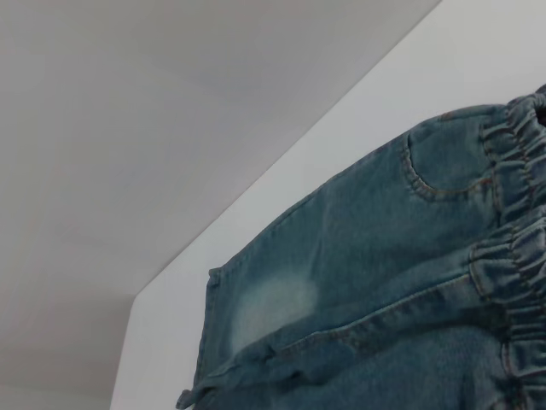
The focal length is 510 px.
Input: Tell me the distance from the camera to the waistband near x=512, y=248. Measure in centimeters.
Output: around 26.5 centimeters
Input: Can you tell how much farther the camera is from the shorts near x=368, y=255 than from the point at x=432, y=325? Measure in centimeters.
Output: around 9.2 centimeters
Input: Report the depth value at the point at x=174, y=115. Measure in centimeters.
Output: around 56.1 centimeters
